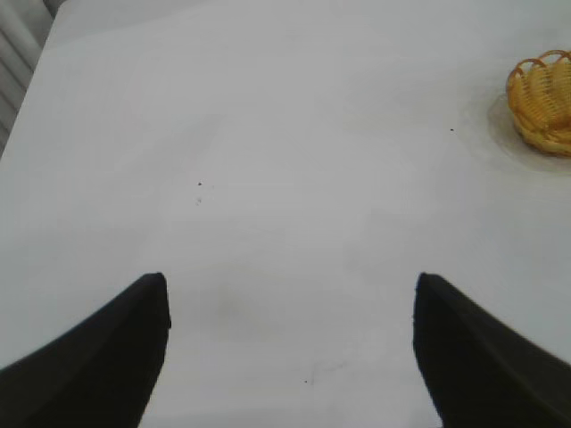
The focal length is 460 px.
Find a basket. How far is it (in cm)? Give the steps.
Location: (538, 86)
Edges: (538, 57), (538, 150)
Apparent size = 150 - 57 = 93 px
Actual size ≈ 9.2 cm
Depth = focal length * actual size / apparent size = 460 * 9.2 / 93 = 45.5 cm
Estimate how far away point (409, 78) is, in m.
0.514
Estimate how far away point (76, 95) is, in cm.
51.7
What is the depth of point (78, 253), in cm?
39.8
